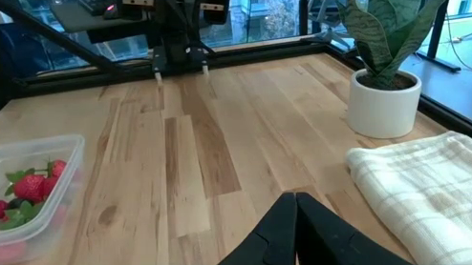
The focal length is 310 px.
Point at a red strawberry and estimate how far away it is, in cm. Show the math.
Position in the image: (28, 188)
Endpoints: (13, 186), (42, 189)
Size in the image = √((42 − 13)² + (189 − 186)²) = 29 px
Actual size ≈ 3.2 cm
Distance from the camera = focal length × actual size ÷ size in the image = 310 × 3.2 ÷ 29 = 34.2 cm
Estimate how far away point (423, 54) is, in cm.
335.5
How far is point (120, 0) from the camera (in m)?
0.497
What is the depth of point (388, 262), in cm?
6.1
